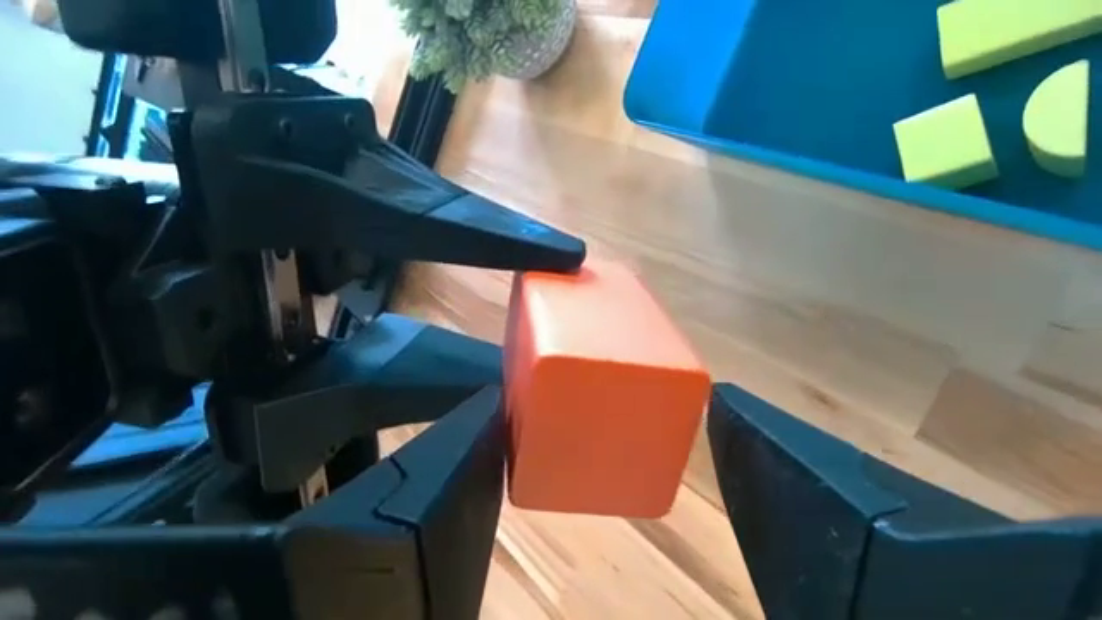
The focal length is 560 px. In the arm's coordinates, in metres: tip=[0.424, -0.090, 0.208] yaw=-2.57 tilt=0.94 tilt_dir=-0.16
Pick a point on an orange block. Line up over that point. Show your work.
Orange block: at (606, 376)
Going straight down, the gripper lands at: (614, 406)
Offset right in the picture: about 0.011 m
Offset up in the picture: about 0.005 m
Picture right, in the arm's axes = (cos(yaw), sin(yaw)) = (cos(-2.57), sin(-2.57)) = (-0.841, -0.541)
Picture up, in the arm's axes = (-sin(yaw), cos(yaw)) = (0.541, -0.841)
Move = offset right * picture right + offset up * picture up = 0.011 * (-0.841, -0.541) + 0.005 * (0.541, -0.841) = (-0.007, -0.010) m
New position = tip + move = (0.424, -0.090) + (-0.007, -0.010) = (0.417, -0.100) m
Distance to move = sqrt((-0.007)^2 + (-0.010)^2) = 0.012 m
Lined up before the move (within 0.02 m)? 0.012 < 0.02, so yes
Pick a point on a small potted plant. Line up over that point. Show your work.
Small potted plant: at (484, 37)
Going straight down, the gripper lands at: (614, 406)
Offset right in the picture: about -0.197 m
Offset up in the picture: about 0.253 m
Picture right, in the arm's axes = (cos(yaw), sin(yaw)) = (cos(-2.57), sin(-2.57)) = (-0.841, -0.541)
Picture up, in the arm's axes = (-sin(yaw), cos(yaw)) = (0.541, -0.841)
Move = offset right * picture right + offset up * picture up = -0.197 * (-0.841, -0.541) + 0.253 * (0.541, -0.841) = (0.303, -0.106) m
New position = tip + move = (0.424, -0.090) + (0.303, -0.106) = (0.727, -0.196) m
Distance to move = sqrt(0.303^2 + (-0.106)^2) = 0.321 m
Lined up before the move (within 0.02 m)? 0.321 >= 0.02, so no
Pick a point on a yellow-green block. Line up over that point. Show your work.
Yellow-green block: at (942, 143)
Going straight down, the gripper lands at: (614, 406)
Offset right in the picture: about 0.032 m
Offset up in the picture: about 0.114 m
Picture right, in the arm's axes = (cos(yaw), sin(yaw)) = (cos(-2.57), sin(-2.57)) = (-0.841, -0.541)
Picture up, in the arm's axes = (-sin(yaw), cos(yaw)) = (0.541, -0.841)
Move = offset right * picture right + offset up * picture up = 0.032 * (-0.841, -0.541) + 0.114 * (0.541, -0.841) = (0.035, -0.113) m
New position = tip + move = (0.424, -0.090) + (0.035, -0.113) = (0.459, -0.203) m
Distance to move = sqrt(0.035^2 + (-0.113)^2) = 0.118 m
Lined up before the move (within 0.02 m)? 0.118 >= 0.02, so no
